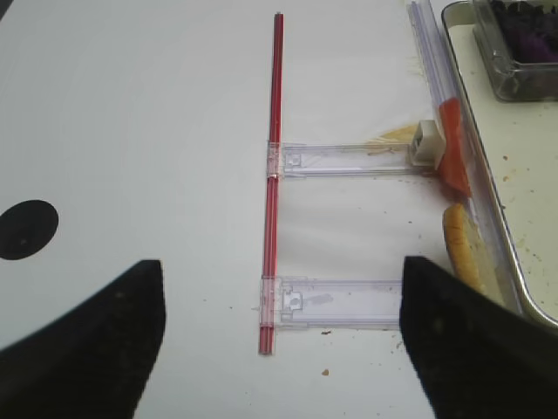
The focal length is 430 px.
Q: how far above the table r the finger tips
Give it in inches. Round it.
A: 8
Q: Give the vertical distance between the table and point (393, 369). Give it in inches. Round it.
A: 0
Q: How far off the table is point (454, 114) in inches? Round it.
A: 2
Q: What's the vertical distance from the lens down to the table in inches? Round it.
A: 13
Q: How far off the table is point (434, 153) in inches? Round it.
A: 1
